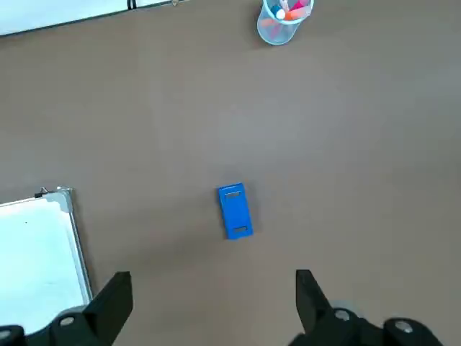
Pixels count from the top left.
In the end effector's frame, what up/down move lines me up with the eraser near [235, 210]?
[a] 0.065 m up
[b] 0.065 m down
b
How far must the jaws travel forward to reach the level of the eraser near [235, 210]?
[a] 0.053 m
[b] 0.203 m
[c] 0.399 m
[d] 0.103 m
c
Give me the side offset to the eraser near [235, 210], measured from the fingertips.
0.016 m to the right
